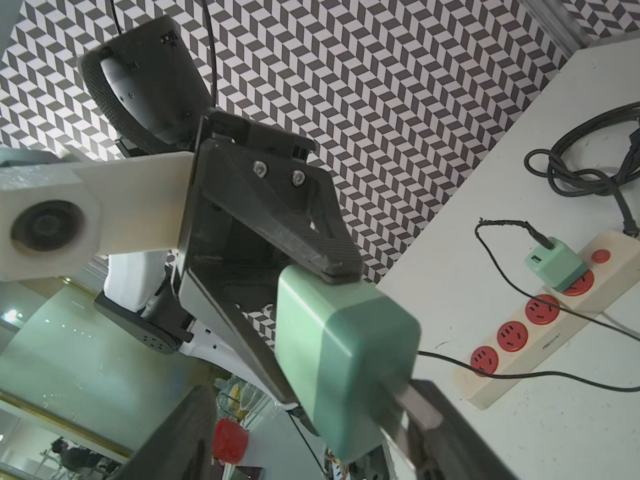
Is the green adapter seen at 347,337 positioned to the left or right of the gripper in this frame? right
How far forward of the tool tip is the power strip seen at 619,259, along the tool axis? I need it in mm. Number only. 205
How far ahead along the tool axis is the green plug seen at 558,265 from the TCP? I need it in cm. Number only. 21.1
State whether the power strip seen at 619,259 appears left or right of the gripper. right
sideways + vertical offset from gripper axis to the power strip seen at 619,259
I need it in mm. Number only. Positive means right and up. [338, -89]
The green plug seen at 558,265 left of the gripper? Nope.
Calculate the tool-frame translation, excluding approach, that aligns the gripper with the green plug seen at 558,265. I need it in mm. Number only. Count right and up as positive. [284, -101]
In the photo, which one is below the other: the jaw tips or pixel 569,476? Pixel 569,476.
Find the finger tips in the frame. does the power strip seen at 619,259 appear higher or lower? Higher.
